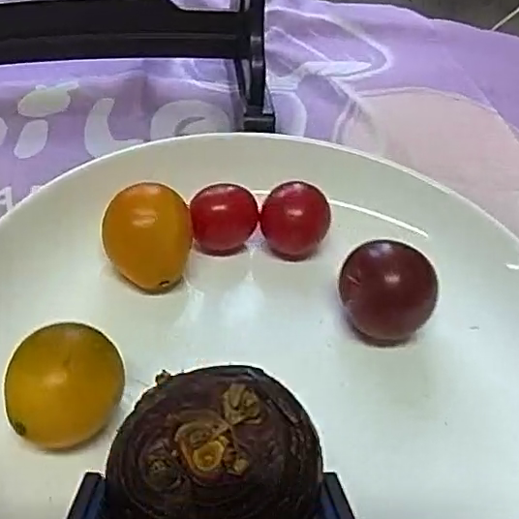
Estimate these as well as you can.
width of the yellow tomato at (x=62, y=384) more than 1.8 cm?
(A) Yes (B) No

(A)

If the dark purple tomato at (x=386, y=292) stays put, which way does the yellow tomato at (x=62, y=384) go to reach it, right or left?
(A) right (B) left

(A)

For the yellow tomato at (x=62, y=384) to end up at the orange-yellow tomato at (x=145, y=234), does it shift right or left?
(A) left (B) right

(B)

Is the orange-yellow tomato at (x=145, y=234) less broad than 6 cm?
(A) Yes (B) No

(A)

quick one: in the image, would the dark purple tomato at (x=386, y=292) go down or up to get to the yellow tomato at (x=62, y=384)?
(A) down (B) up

(A)

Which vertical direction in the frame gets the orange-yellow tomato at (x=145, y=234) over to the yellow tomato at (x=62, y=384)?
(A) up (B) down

(B)

